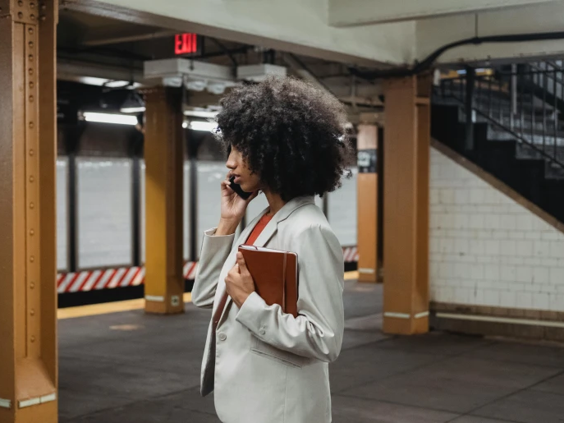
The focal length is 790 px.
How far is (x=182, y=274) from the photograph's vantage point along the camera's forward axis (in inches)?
488

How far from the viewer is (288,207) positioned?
2546mm

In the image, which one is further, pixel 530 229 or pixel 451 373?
pixel 530 229

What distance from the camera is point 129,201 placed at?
14.1 meters

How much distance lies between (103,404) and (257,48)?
17.8 ft

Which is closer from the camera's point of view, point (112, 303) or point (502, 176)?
point (502, 176)

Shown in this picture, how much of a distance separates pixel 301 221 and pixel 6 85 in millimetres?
3896

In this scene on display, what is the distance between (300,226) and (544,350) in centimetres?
779

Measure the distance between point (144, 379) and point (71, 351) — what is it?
1.95 m

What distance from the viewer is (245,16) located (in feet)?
24.5

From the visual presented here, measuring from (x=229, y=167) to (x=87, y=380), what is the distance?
18.7 feet

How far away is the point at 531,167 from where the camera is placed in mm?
10173

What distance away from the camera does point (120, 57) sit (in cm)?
1102

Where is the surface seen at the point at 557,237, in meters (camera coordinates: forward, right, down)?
(9.87, 3.45, 0.33)

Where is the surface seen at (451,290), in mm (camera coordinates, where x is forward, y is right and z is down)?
(10644, 2283, 1064)

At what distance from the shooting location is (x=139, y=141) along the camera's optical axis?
14237 mm

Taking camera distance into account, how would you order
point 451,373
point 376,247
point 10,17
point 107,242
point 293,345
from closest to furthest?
point 293,345
point 10,17
point 451,373
point 107,242
point 376,247

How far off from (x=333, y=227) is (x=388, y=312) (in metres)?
8.28

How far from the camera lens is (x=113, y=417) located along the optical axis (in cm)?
635

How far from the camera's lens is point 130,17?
258 inches

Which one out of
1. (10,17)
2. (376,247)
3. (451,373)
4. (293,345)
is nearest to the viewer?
(293,345)

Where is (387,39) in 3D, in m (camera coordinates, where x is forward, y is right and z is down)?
(9.68, 1.30, -2.12)

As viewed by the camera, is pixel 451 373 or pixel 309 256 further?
pixel 451 373
